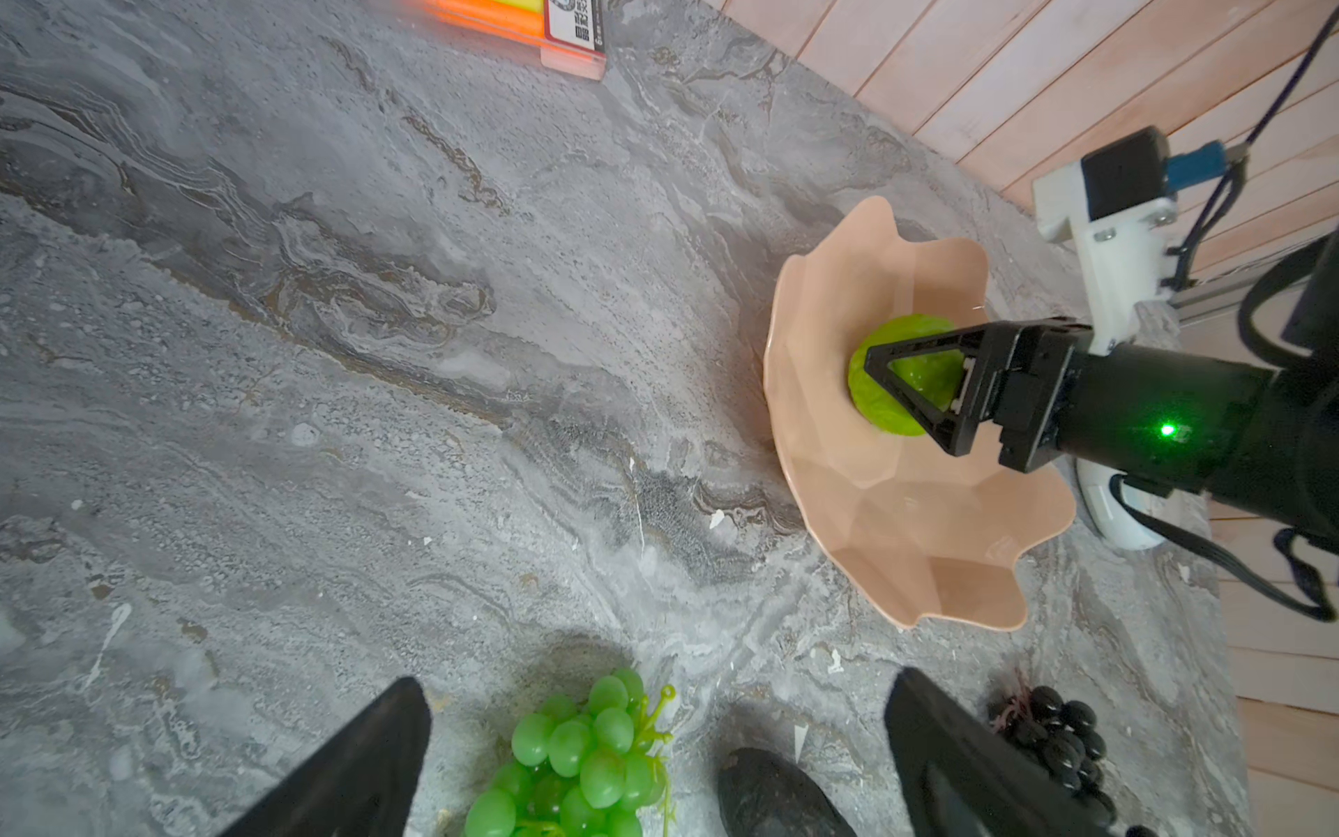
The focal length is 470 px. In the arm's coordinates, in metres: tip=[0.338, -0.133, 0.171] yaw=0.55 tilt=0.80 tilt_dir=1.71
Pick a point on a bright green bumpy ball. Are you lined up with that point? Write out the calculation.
Bright green bumpy ball: at (932, 373)
Going straight down, the gripper lands at: (531, 618)
Gap right in the picture ≈ 0.221 m
Gap up in the picture ≈ 0.129 m
Picture right, in the arm's axes = (cos(yaw), sin(yaw)) = (cos(0.55), sin(0.55)) = (0.853, 0.523)
Picture up, in the arm's axes = (-sin(yaw), cos(yaw)) = (-0.523, 0.853)
Move = gap right · picture right + gap up · picture up = 0.221 · (0.853, 0.523) + 0.129 · (-0.523, 0.853) = (0.121, 0.226) m
Target = tip + move = (0.338, -0.133) + (0.121, 0.226) = (0.459, 0.093) m
Length of the move = √(0.121² + 0.226²) = 0.256 m
Lined up (within 0.02 m)? 0.256 ≥ 0.02, so no
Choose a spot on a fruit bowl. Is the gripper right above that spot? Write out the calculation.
Fruit bowl: at (927, 521)
Going straight down, the gripper lands at: (531, 618)
Gap right in the picture ≈ 0.262 m
Gap up in the picture ≈ 0.049 m
Picture right, in the arm's axes = (cos(yaw), sin(yaw)) = (cos(0.55), sin(0.55)) = (0.853, 0.523)
Picture up, in the arm's axes = (-sin(yaw), cos(yaw)) = (-0.523, 0.853)
Move = gap right · picture right + gap up · picture up = 0.262 · (0.853, 0.523) + 0.049 · (-0.523, 0.853) = (0.198, 0.179) m
Target = tip + move = (0.338, -0.133) + (0.198, 0.179) = (0.536, 0.046) m
Length of the move = √(0.198² + 0.179²) = 0.267 m
Lined up (within 0.02 m)? 0.267 ≥ 0.02, so no
